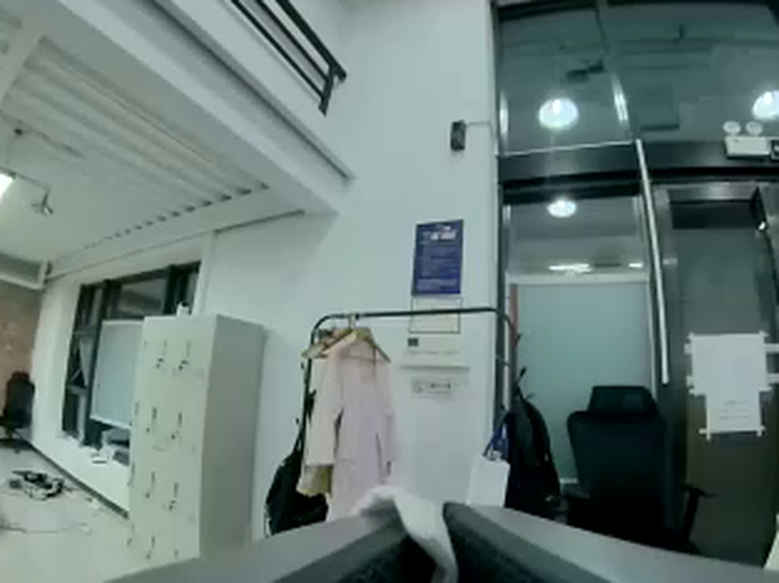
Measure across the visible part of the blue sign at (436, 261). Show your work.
True size ≈ 48.2 cm
Endpoints: (436, 222), (436, 297)
Size in the image = 297 - 222 = 75 px
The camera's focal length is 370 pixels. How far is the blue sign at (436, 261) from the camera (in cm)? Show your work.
Depth = focal length · true size / size in the image = 370 · 48.2 / 75 = 237.8 cm
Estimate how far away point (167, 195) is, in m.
2.63
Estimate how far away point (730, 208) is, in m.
2.01
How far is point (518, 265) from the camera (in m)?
2.36
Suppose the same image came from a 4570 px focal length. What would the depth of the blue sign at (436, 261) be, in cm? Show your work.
Depth = focal length · true size / size in the image = 4570 · 48.2 / 75 = 2937.0 cm
